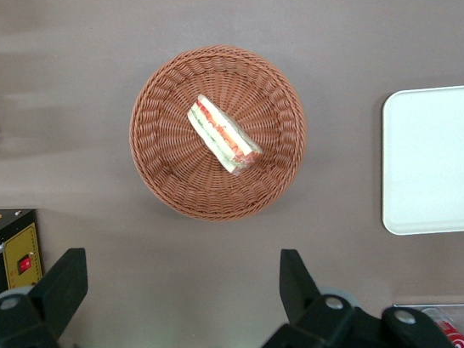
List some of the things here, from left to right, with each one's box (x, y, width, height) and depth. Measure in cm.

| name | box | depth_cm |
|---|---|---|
| brown wicker basket | [129, 46, 177, 174] | 60.2 |
| plastic wrapped bread | [188, 94, 75, 80] | 48.2 |

